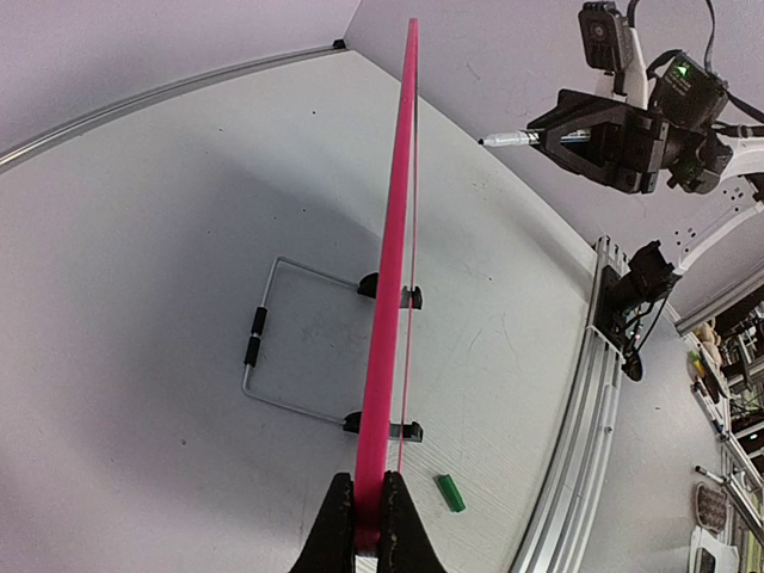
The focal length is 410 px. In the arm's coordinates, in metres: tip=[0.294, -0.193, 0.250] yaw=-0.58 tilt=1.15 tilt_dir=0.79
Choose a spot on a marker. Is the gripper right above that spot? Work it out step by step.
Marker: pixel (518, 137)
Going straight down, the gripper lands at: (245, 522)
Gap right in the picture ≈ 0.098 m
Gap up in the picture ≈ 0.205 m
Picture right, in the arm's axes = (cos(yaw), sin(yaw)) = (cos(-0.58), sin(-0.58)) = (0.836, -0.548)
Picture up, in the arm's axes = (-sin(yaw), cos(yaw)) = (0.548, 0.836)
Move = gap right × picture right + gap up × picture up = 0.098 × (0.836, -0.548) + 0.205 × (0.548, 0.836) = (0.194, 0.118) m
New position = tip + move = (0.294, -0.193) + (0.194, 0.118) = (0.488, -0.075) m
Distance to move = √(0.194² + 0.118²) = 0.227 m
Lined up (within 0.02 m)? 0.227 ≥ 0.02, so no
